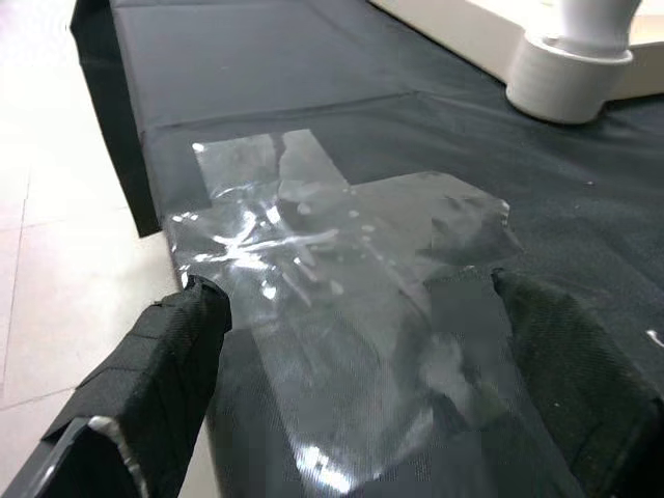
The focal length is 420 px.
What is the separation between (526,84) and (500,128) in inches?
1.33

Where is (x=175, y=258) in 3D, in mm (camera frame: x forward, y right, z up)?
(151, -56, -2)

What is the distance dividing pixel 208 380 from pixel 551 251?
0.136 m

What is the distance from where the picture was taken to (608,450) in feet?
0.216

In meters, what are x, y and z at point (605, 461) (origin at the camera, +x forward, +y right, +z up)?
(0.066, 0.044, -0.033)

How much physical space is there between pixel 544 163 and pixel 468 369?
0.138m

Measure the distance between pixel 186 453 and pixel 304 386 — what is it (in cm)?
4.2

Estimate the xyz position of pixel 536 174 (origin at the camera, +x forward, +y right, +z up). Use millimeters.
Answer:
(201, 100, 39)

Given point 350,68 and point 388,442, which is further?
point 350,68

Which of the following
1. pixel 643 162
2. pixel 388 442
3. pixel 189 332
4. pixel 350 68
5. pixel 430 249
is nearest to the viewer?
pixel 189 332

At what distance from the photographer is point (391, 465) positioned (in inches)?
4.00

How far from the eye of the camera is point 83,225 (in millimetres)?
993

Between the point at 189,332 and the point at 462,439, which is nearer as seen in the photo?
the point at 189,332

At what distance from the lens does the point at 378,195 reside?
18.1 centimetres

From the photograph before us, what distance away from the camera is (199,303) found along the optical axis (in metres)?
0.088

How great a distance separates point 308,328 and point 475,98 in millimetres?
207

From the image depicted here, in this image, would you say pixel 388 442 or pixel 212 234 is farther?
pixel 212 234

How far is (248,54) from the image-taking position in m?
0.287

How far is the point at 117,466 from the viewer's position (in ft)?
0.205

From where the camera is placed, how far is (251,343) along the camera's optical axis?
123 millimetres

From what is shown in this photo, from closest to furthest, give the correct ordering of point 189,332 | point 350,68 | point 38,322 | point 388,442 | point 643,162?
point 189,332 < point 388,442 < point 643,162 < point 350,68 < point 38,322

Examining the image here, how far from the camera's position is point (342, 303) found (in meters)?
0.136

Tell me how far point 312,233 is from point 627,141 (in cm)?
19.6
